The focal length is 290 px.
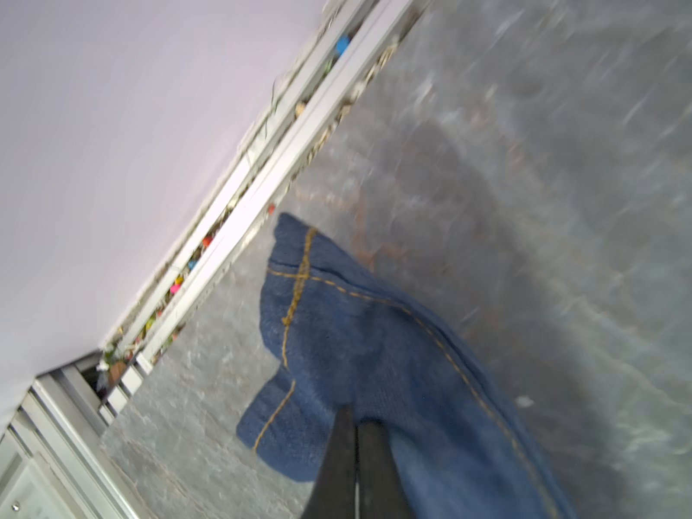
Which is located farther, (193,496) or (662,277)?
(193,496)

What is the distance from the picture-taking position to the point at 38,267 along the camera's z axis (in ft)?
0.607

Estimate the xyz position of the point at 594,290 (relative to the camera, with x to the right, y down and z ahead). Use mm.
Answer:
(114, 13, 131)

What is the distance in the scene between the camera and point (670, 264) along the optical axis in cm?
12.2

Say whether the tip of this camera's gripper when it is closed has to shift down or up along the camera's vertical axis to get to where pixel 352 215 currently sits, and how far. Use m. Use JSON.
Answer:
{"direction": "up", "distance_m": 0.073}

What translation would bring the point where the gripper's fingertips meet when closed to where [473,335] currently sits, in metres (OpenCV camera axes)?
(0.065, -0.013, 0.055)

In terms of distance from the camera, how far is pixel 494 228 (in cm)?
14.0

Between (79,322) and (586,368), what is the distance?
0.365 m

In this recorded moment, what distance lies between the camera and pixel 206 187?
9.45 inches

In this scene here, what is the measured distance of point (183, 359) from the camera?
21.4 cm

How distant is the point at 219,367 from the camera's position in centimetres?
20.5

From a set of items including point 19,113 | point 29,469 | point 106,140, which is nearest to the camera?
point 19,113

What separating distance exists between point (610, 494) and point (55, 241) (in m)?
0.330

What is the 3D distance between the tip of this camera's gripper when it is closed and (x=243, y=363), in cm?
12.5

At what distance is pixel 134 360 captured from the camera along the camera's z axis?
25.9cm

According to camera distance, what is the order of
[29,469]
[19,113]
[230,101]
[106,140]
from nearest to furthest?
[19,113] < [106,140] < [230,101] < [29,469]

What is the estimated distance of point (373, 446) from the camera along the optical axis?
0.074m

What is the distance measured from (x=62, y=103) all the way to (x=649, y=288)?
269 mm

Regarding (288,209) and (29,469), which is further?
(29,469)

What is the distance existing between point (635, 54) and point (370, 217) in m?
0.126

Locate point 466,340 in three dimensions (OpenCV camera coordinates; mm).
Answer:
(63, 39, 151)

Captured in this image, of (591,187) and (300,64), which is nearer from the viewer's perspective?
(591,187)

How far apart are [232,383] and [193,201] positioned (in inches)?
5.46

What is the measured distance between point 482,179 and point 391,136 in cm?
4.9

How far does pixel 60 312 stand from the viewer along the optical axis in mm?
229

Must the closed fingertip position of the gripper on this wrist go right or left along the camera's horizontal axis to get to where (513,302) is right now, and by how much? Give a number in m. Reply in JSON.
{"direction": "right", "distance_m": 0.082}

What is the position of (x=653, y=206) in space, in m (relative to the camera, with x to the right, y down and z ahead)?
(0.130, -0.021, 0.120)
